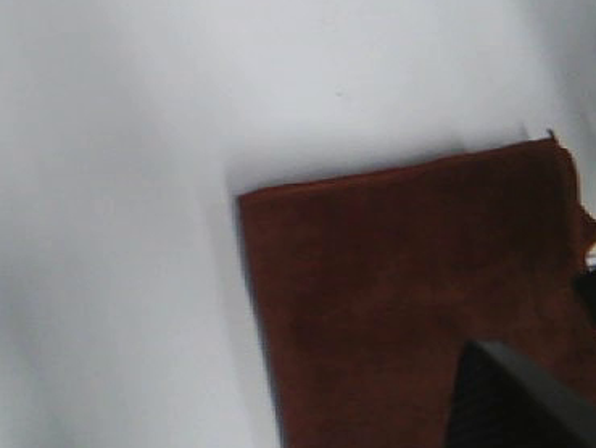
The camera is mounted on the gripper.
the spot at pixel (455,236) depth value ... 39.0 cm.
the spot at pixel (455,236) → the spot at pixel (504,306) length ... 4.2 cm.
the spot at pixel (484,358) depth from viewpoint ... 11.4 cm.
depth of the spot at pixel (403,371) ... 38.2 cm.
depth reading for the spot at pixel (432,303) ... 38.7 cm.
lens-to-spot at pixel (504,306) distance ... 39.7 cm.
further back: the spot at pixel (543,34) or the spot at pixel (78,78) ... The spot at pixel (543,34).
